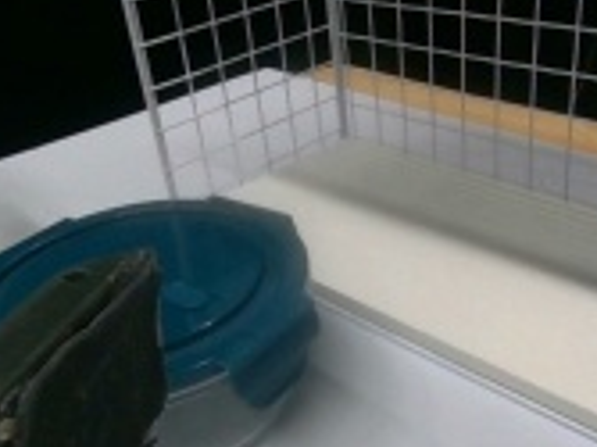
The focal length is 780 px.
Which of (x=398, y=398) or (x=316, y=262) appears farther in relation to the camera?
(x=316, y=262)

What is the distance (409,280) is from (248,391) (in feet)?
0.478

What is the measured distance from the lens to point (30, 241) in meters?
0.367

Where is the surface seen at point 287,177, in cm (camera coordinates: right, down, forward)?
(-0.5, -3.1, 53.5)

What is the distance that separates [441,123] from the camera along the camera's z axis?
0.631m

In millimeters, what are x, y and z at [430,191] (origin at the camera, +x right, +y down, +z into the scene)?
(85, -20, 491)

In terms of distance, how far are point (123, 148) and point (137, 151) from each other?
0.020m

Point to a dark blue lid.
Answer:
(173, 298)

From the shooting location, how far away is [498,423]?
322mm

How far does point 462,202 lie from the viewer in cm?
47.3

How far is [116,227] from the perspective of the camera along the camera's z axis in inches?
14.65

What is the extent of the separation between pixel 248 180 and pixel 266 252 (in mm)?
241

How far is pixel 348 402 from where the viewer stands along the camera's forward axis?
0.348 metres

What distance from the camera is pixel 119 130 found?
68.9 centimetres

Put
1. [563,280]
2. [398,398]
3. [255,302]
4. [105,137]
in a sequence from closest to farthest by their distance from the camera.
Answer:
[255,302]
[398,398]
[563,280]
[105,137]

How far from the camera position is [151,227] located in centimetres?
36.8

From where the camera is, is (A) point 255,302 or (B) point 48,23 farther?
(B) point 48,23

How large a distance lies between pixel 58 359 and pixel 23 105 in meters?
1.279
